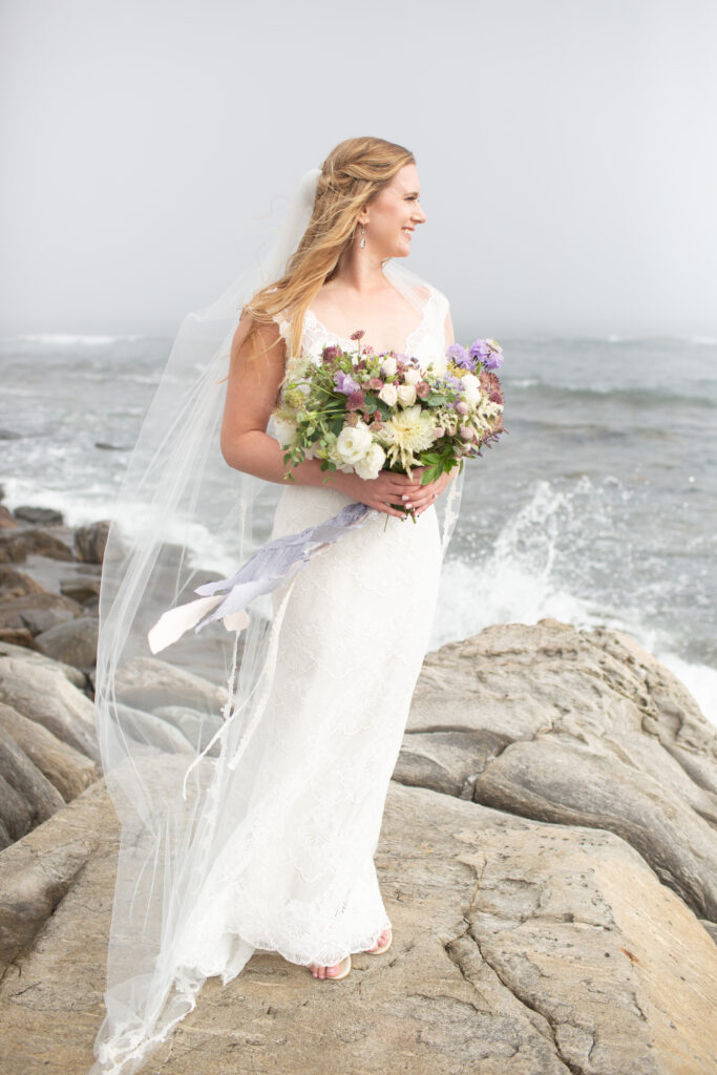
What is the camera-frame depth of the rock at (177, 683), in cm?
316.6
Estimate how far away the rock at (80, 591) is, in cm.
892.2
